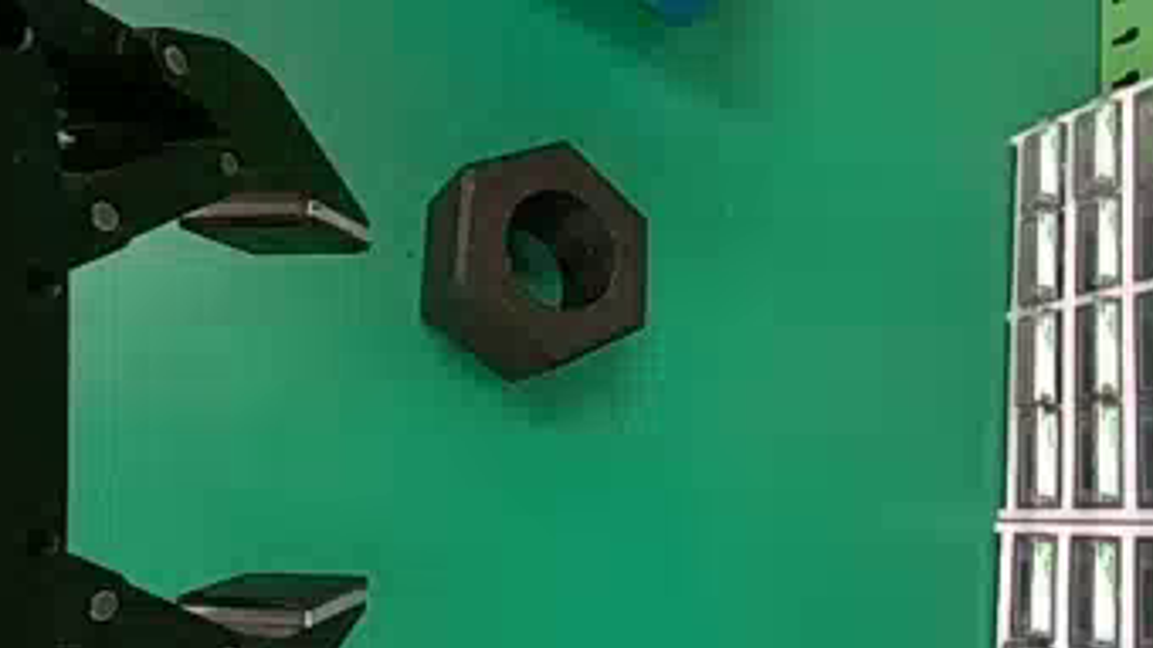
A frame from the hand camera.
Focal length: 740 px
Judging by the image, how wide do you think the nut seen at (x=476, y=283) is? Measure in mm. 92
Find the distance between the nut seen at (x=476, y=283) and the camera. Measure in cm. 27.9
